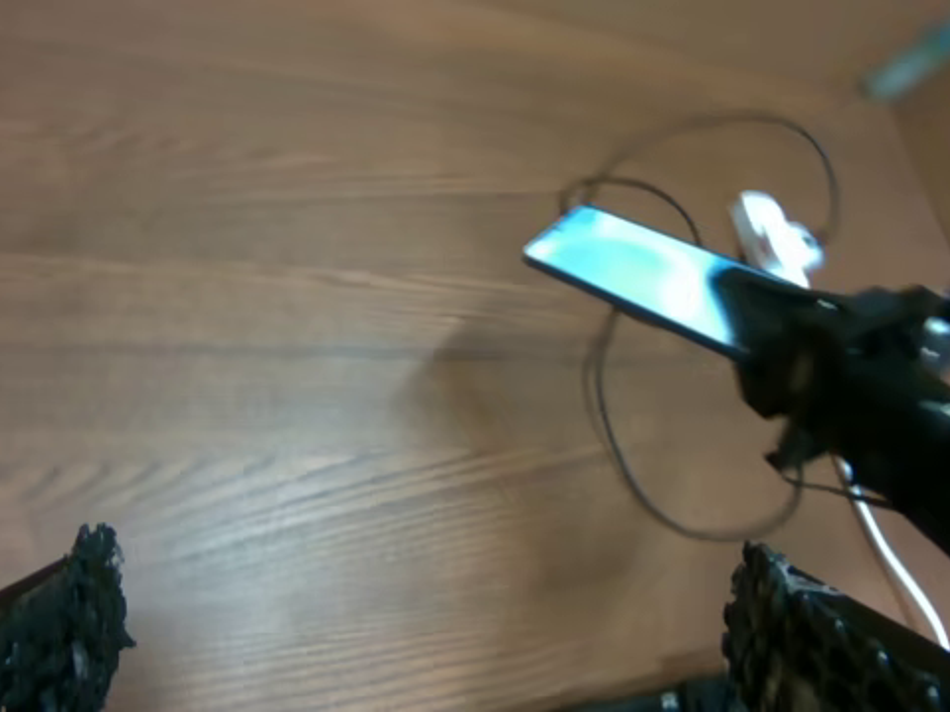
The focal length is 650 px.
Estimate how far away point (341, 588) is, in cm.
47.3
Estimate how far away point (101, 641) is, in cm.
9.0
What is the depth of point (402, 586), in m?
0.489
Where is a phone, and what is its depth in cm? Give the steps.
Location: (638, 267)
Edges: (548, 230), (737, 311)
Size in pixels = sqrt((737 - 548)**2 + (311 - 230)**2) = 206 px
Real size ~ 13.2 cm
Depth = focal length * real size / size in pixels = 650 * 13.2 / 206 = 41.7 cm
